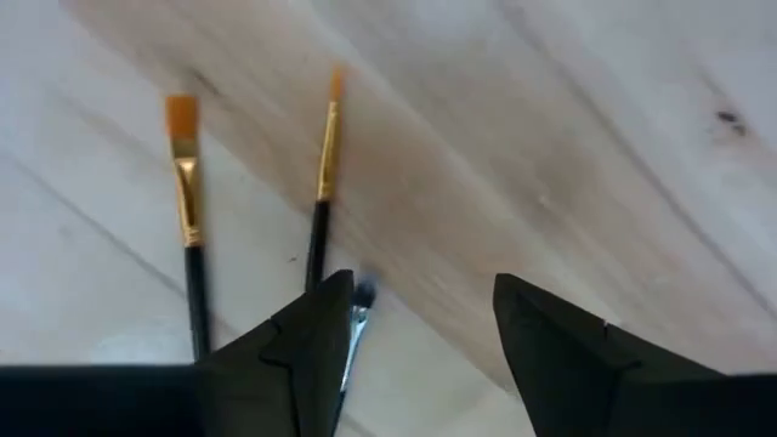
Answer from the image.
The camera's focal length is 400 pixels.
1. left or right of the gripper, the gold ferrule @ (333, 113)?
Left.
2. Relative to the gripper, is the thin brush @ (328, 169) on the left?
Yes.
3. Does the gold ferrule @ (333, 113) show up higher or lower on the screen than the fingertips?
Higher.
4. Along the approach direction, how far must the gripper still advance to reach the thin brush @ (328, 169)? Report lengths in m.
About 0.015 metres.
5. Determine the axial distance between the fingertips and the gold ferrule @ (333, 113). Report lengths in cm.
About 1.6 centimetres.
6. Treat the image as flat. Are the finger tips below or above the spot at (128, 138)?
Below.
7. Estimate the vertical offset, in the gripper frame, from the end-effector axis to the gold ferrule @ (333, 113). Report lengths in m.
0.045 metres up.
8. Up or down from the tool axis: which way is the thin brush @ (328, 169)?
Up.
